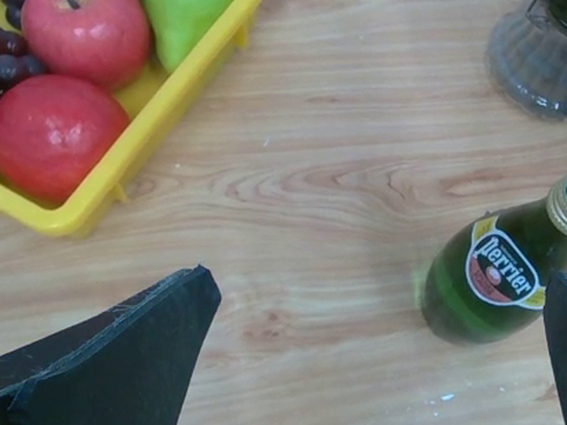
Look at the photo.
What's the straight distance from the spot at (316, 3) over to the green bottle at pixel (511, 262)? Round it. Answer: Approximately 12 inches.
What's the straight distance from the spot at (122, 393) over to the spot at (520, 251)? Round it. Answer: Approximately 8 inches.
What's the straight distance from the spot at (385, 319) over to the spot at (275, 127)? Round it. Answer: Approximately 6 inches.
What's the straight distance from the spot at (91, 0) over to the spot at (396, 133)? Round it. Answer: Approximately 9 inches.
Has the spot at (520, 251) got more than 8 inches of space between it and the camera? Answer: Yep.
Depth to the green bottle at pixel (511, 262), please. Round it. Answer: Approximately 11 inches.
